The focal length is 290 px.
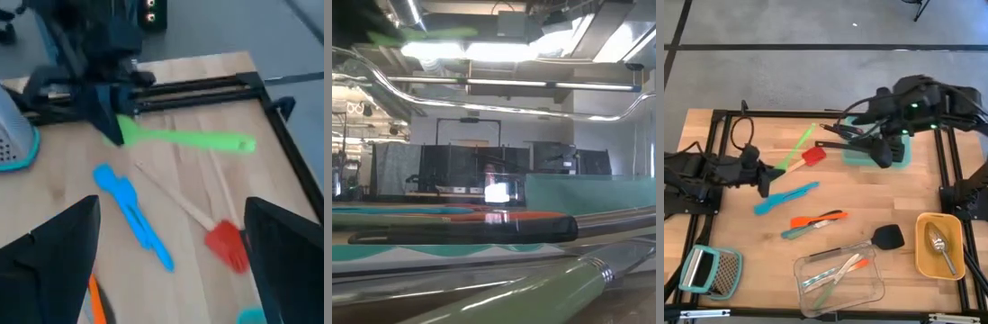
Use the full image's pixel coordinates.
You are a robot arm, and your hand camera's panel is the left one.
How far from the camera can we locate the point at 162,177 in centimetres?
61.7

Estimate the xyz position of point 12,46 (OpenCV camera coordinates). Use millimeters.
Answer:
(-1154, -889, 2175)

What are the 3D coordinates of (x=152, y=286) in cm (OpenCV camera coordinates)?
(-1.7, 21.1, 49.5)

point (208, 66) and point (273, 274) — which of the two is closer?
point (273, 274)

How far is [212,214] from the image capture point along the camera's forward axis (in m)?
0.569

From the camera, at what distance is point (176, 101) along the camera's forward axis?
0.724 m

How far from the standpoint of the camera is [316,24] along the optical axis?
8.059ft

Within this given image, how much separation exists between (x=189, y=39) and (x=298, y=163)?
1974mm

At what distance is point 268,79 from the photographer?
6.751 feet

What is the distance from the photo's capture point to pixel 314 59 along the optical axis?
86.02 inches

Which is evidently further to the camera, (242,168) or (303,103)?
(303,103)

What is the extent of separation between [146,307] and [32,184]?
339 mm

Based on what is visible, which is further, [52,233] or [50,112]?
[50,112]

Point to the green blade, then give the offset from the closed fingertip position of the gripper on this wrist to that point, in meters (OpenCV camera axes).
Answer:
[208, 140], offset (0.099, -0.068, 0.562)

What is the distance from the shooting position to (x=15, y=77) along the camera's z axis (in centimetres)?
197.2

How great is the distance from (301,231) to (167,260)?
0.461 metres

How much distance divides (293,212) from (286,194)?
0.122ft

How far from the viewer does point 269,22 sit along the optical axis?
2466 mm
